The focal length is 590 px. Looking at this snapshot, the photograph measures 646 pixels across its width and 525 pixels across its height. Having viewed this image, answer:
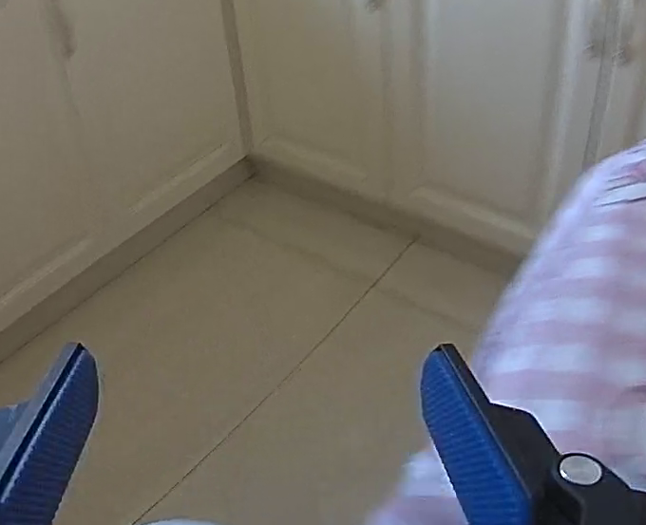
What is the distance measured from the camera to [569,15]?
778 mm

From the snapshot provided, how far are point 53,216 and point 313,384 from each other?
0.583 m

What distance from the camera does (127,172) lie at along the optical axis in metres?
1.153

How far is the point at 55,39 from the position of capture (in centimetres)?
88.2

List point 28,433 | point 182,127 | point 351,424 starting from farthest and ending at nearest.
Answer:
point 182,127 > point 351,424 > point 28,433

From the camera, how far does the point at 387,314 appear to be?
1.142 meters

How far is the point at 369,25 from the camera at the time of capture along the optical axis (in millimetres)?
1011

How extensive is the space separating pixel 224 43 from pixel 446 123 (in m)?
0.529

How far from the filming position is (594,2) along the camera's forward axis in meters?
0.740

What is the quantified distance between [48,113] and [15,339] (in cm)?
47.1

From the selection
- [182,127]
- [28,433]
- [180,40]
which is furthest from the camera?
[182,127]

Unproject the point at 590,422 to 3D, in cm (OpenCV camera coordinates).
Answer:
(8.6, 5.2, 16.9)

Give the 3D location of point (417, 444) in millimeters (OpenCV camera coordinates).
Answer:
(159, 301, 930)

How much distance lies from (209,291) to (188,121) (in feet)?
1.230

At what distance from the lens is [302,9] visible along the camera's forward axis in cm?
107.7

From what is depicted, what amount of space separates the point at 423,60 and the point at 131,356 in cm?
78.1

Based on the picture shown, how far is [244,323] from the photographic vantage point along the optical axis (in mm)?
1148

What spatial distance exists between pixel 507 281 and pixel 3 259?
3.283 ft

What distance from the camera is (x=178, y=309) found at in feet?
3.866

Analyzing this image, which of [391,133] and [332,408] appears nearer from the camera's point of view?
[332,408]

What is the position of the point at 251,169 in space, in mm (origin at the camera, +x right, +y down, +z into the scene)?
(-182, -238, 1481)

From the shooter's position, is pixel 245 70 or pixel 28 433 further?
pixel 245 70
